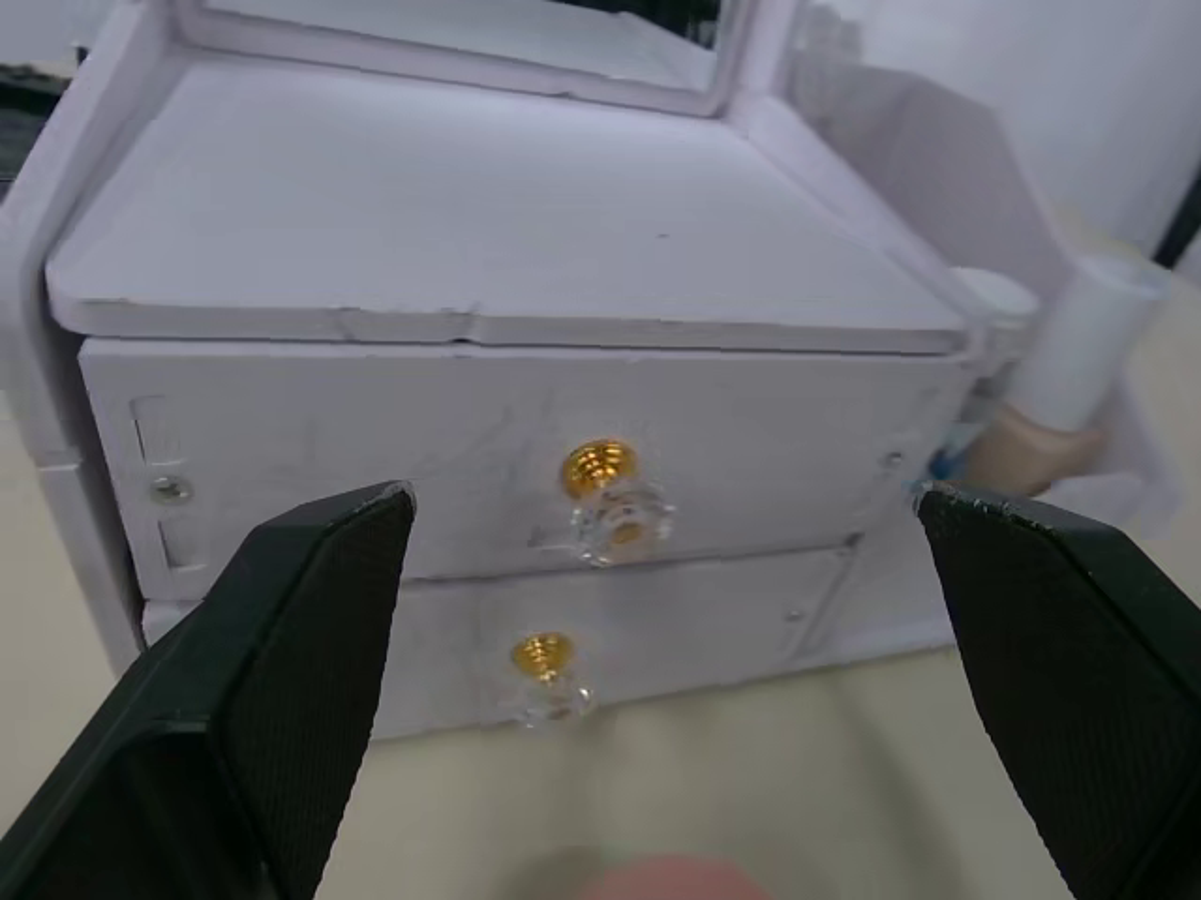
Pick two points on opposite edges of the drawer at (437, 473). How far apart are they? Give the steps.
Real size: about 15.5 cm
Opposite edges: (110, 469), (909, 480)
Size in the image = sqrt((909 - 110)^2 + (480 - 469)^2) = 799 px
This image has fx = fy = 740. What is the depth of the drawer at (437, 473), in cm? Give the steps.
Depth = focal length * real size / size in the image = 740 * 15.5 / 799 = 14.4 cm
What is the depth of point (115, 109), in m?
0.136
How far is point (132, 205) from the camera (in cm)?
12.0
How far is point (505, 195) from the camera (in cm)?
15.6
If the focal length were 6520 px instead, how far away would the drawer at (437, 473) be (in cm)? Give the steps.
Depth = focal length * real size / size in the image = 6520 * 15.5 / 799 = 126.5 cm
